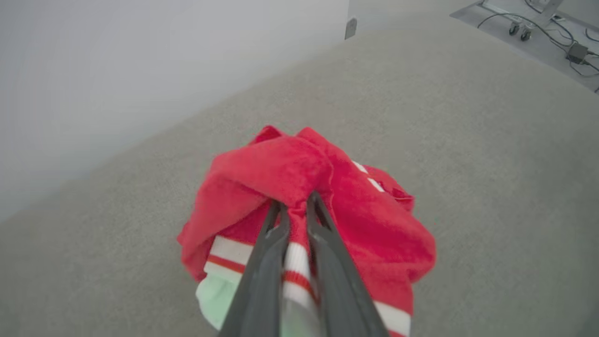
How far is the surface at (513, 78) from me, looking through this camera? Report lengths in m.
0.387 m
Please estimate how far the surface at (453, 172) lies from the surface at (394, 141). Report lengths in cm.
8.0 cm
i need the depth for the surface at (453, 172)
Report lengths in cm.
28.1 cm
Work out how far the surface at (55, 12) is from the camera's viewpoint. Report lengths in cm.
27.7 cm
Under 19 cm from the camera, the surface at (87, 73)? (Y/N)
N
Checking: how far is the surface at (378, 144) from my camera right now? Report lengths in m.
0.307 m
